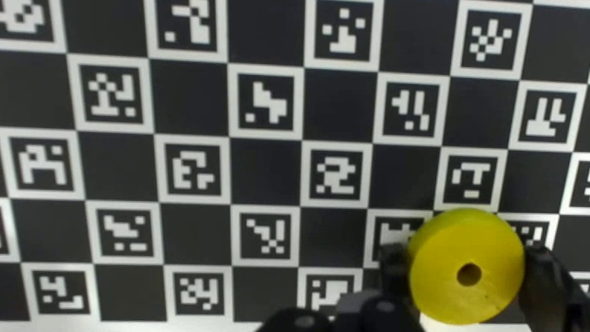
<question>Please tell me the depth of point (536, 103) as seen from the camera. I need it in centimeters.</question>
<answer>approximately 15.0 cm</answer>
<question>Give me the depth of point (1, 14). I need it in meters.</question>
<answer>approximately 0.148 m</answer>
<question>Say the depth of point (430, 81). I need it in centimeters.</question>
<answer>approximately 14.9 cm</answer>
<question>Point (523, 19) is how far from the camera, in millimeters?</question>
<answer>approximately 143 mm</answer>
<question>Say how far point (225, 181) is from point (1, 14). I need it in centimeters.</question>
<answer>approximately 6.7 cm</answer>
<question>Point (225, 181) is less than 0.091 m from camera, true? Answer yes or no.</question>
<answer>no</answer>
